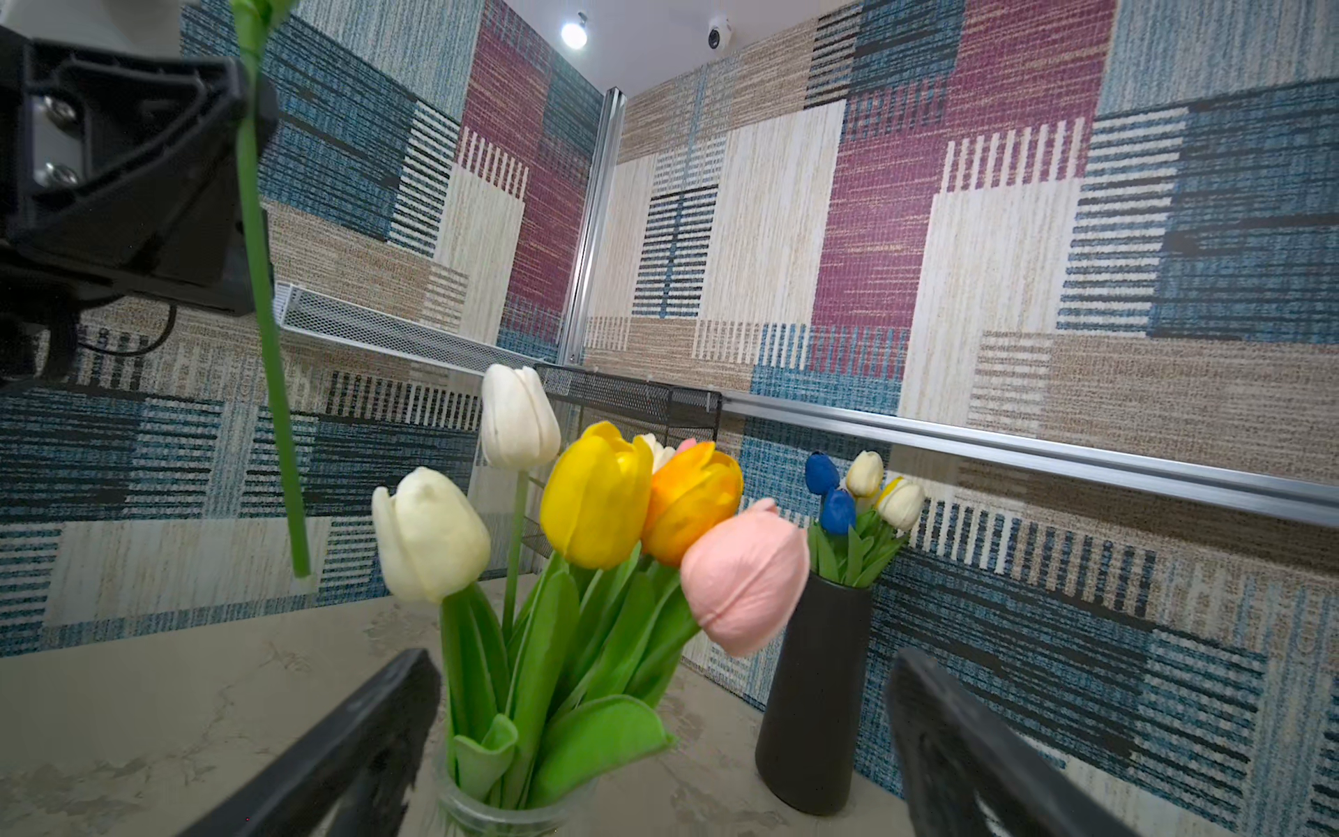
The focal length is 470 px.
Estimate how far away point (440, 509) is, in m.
0.16
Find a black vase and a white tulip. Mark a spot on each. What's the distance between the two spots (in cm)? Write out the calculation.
Black vase: pixel (811, 719), depth ≈ 47.0 cm
White tulip: pixel (429, 527), depth ≈ 15.8 cm
Difference across the image ≈ 33.8 cm
Depth difference = 47.0 - 15.8 = 31.2 cm
Distance = √(difference across the image² + depth difference²) = √(33.8² + 31.2²) = 46.0 cm
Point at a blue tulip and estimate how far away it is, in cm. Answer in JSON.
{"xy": [820, 469], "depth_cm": 48.9}
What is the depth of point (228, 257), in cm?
18.2
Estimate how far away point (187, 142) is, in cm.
14.5
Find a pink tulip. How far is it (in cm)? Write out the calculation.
Position in the image: (746, 565)
Edges: (697, 623), (800, 529)
Apparent size = √((800 - 697)² + (623 - 529)²) = 139 px
Real size ≈ 4.2 cm
Depth = focal length × real size / apparent size = 470 × 4.2 / 139 = 14.2 cm
